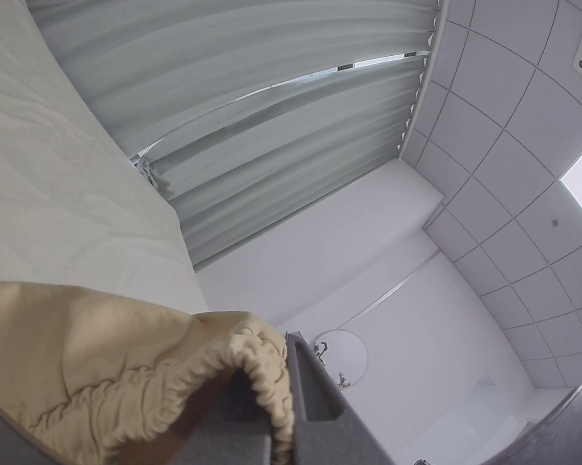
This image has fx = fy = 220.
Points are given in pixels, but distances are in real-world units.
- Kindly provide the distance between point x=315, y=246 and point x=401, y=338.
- ~156.4 cm
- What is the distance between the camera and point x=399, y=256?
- Somewhere near 273.4 cm.
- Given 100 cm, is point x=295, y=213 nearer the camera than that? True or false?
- False
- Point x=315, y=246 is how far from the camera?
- 218.7 cm or so.
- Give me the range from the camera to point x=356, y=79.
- Looks like 137.7 cm.
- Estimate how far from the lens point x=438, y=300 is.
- The camera is 246.0 cm from point x=438, y=300.
